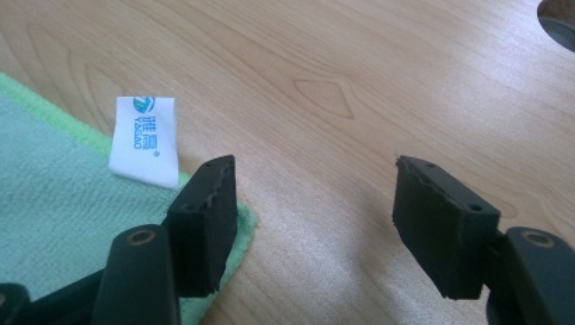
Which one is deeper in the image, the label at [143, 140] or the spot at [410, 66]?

spot at [410, 66]

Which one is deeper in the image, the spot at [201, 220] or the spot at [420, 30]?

spot at [420, 30]

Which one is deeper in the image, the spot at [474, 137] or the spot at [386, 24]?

spot at [386, 24]

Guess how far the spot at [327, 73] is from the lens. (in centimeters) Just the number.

14

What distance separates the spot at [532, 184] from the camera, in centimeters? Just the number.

13

